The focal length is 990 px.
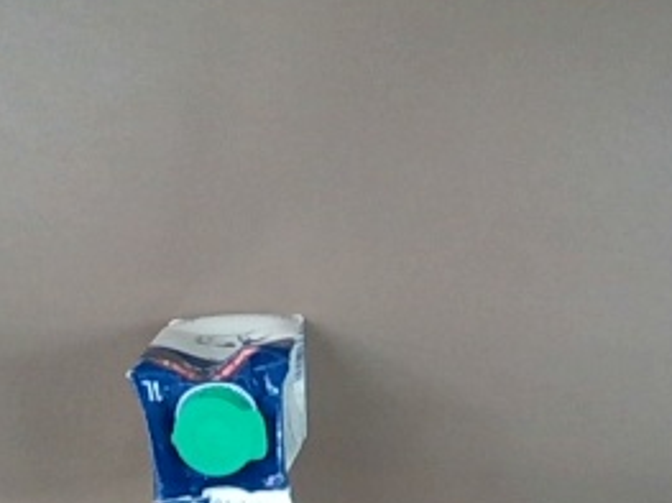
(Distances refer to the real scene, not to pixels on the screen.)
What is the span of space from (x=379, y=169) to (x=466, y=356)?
11.6 centimetres

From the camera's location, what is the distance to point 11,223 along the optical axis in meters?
0.549

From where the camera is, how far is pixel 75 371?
55.1cm

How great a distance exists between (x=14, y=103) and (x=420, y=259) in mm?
242

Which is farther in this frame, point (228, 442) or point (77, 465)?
point (77, 465)

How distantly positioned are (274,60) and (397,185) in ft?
0.318

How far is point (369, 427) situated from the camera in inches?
21.95

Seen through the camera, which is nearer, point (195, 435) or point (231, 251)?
point (195, 435)

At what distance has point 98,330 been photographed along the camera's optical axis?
21.71 inches

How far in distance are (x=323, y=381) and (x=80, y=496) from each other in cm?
15.3

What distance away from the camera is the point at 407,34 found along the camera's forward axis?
0.554m

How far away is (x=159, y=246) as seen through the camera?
551 mm

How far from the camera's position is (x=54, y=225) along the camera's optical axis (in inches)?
21.63

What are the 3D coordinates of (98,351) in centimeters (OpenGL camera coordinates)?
(-13.4, -5.6, -55.2)

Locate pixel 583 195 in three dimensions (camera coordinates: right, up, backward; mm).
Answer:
(138, 31, -559)

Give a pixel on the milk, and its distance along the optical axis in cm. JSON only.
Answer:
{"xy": [221, 437], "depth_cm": 36.1}

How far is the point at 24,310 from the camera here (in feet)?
1.804
